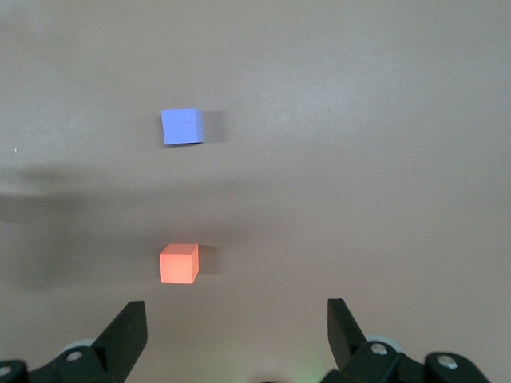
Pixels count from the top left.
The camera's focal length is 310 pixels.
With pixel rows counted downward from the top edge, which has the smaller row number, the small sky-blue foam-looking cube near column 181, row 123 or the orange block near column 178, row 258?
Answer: the small sky-blue foam-looking cube
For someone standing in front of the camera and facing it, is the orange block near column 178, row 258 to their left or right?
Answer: right
